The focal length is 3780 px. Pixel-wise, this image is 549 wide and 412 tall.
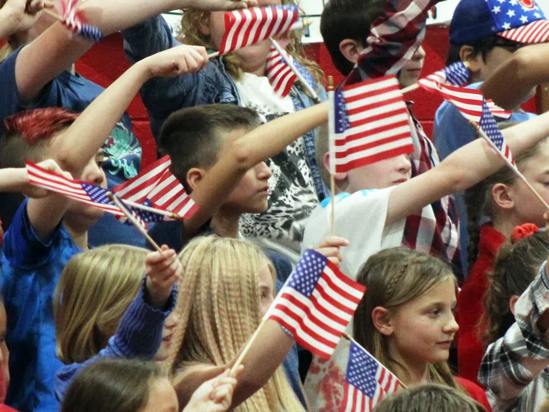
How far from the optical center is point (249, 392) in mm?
8536

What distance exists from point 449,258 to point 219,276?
6.35 feet

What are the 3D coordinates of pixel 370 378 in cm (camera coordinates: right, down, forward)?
(22, 40, 881)

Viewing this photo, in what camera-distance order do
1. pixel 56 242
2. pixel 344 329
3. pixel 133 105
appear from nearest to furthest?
pixel 344 329 < pixel 56 242 < pixel 133 105

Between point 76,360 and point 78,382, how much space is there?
4.21ft

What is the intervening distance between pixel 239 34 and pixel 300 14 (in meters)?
2.55

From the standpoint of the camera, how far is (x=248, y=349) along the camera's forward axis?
8.25 metres

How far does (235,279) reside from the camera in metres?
9.15

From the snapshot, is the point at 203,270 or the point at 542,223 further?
the point at 542,223

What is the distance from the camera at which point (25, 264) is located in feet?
32.5

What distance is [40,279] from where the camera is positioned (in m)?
9.86

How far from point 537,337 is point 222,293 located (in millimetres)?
911

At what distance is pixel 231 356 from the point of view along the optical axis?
9017 millimetres

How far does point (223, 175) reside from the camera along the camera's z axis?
10.1m

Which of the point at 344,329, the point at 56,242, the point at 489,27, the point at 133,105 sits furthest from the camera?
the point at 133,105

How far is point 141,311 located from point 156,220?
1.59 metres

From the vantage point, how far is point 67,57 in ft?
33.6

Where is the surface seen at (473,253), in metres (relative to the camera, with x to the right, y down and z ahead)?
(0.62, 0.15, 11.73)

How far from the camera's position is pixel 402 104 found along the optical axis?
975cm

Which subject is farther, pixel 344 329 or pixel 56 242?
pixel 56 242

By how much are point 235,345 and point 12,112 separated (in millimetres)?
1568

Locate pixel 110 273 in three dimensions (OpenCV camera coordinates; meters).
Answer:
(-0.40, 0.16, 9.17)

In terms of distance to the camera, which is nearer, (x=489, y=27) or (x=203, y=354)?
(x=203, y=354)
